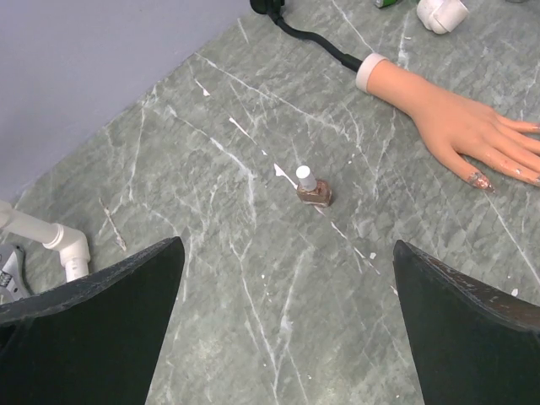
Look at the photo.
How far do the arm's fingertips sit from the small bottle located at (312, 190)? 262 millimetres.
